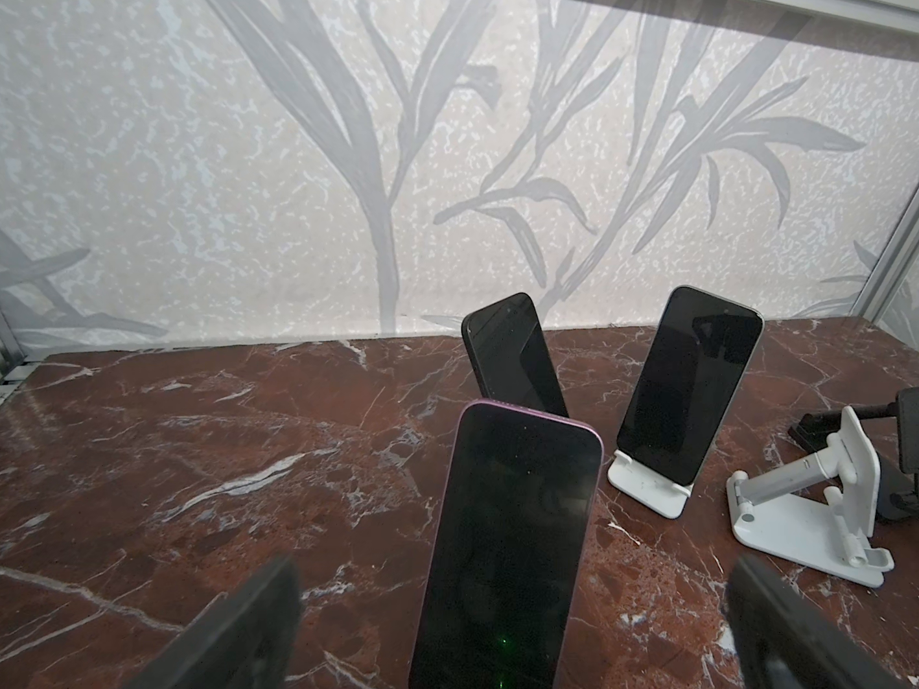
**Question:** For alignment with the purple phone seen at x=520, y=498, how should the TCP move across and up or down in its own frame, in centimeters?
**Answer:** right: 0.3, down: 7.1

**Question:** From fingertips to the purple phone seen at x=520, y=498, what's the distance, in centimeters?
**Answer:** 11.4

